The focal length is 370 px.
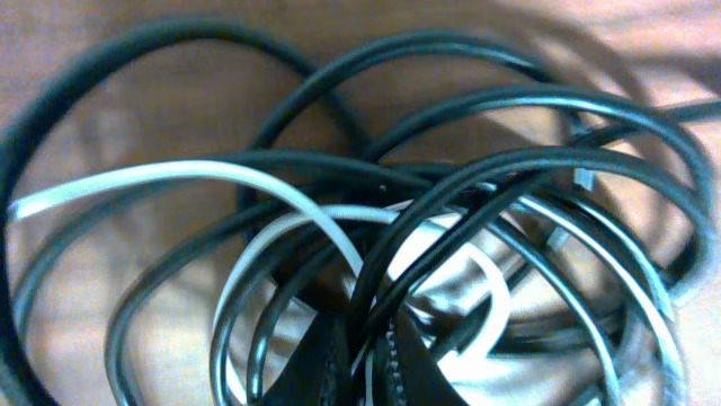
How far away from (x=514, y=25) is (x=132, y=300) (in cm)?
11.6

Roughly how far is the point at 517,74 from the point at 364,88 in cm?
3.8

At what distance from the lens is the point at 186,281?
9.8 centimetres

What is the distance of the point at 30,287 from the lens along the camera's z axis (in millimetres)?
93

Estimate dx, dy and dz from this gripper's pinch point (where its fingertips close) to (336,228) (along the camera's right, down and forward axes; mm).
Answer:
(-6, -28, -6)

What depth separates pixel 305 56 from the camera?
8.2 centimetres

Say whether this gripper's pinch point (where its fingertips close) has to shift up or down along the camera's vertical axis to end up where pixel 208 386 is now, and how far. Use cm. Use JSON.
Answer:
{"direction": "down", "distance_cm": 2.2}

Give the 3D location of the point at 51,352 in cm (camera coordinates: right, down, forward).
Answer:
(-8.7, 4.2, 10.1)

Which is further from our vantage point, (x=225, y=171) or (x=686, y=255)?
(x=686, y=255)

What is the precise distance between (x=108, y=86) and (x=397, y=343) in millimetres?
82

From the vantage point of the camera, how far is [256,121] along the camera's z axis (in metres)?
0.086

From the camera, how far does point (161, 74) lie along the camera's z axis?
81 millimetres

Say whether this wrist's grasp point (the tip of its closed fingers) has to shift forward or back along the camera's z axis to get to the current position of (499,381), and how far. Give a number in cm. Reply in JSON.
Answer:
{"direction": "forward", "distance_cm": 2.2}

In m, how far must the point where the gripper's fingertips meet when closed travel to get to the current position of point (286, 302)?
0.021

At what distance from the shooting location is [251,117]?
8.6cm

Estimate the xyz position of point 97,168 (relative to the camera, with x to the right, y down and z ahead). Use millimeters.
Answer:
(-63, -8, 86)

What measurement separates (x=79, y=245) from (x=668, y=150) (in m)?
0.159

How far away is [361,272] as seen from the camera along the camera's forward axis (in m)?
0.089

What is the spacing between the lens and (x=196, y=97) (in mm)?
83

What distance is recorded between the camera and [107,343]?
9.6cm

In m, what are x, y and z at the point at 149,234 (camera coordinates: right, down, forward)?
(-0.054, 0.008, 0.093)

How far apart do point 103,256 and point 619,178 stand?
0.140 meters

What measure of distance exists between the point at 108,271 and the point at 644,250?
0.144m

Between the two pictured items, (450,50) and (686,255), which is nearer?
(450,50)
